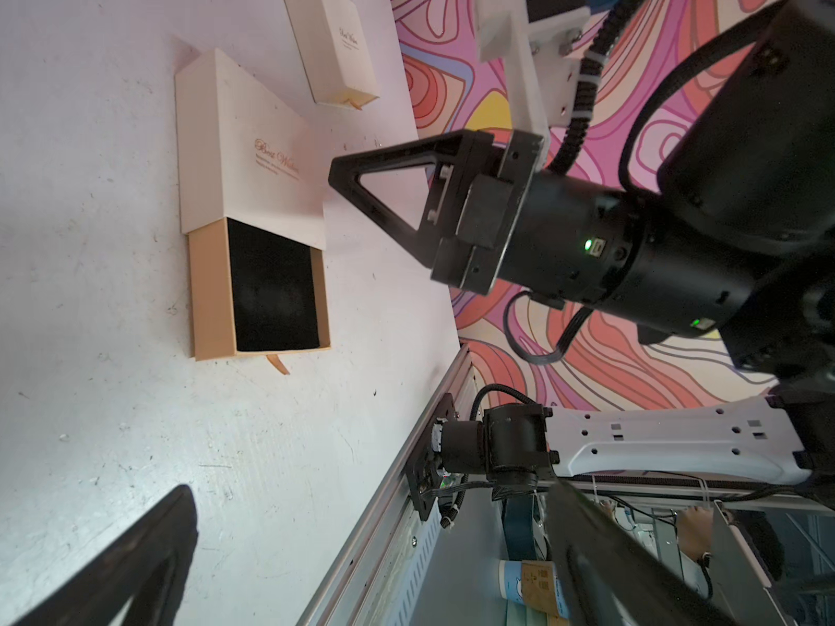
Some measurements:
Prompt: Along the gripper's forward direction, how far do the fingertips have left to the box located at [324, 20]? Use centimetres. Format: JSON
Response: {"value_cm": 32.8}

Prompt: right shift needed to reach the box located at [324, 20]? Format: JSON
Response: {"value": false}

